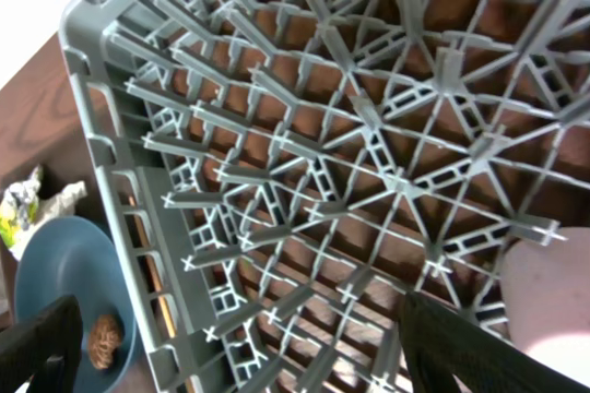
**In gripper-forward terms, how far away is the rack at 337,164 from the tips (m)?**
0.210 meters.

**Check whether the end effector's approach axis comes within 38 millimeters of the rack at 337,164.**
No.

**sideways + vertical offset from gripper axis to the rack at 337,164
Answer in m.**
0.076 meters right and 0.029 meters down.

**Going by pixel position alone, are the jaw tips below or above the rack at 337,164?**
Below.

